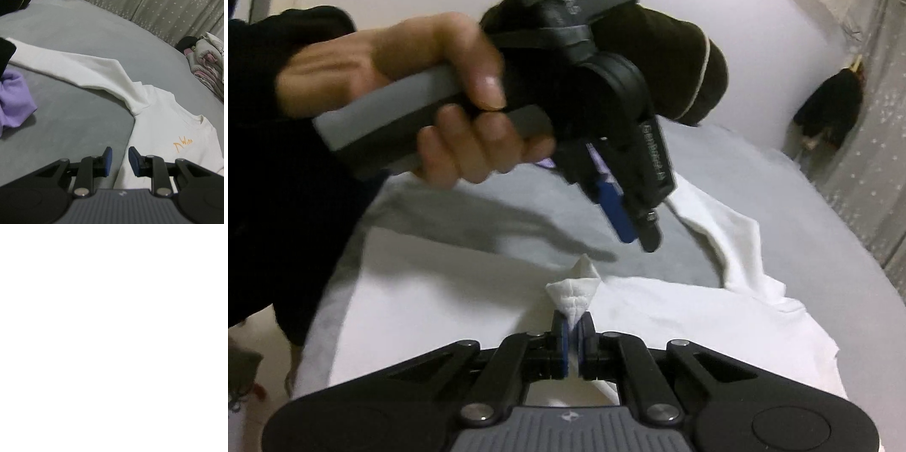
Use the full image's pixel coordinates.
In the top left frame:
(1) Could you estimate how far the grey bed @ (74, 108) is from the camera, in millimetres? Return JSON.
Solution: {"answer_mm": 219}
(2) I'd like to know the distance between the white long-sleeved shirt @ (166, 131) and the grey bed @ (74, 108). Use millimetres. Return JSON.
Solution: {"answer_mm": 186}
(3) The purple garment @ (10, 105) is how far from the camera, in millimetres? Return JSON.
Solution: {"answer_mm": 147}
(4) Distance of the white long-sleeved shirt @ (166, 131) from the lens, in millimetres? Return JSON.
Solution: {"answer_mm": 272}
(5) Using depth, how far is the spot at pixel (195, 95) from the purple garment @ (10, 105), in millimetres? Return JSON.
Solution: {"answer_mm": 644}
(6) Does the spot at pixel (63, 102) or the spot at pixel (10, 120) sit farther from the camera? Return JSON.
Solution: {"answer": "spot at pixel (63, 102)"}
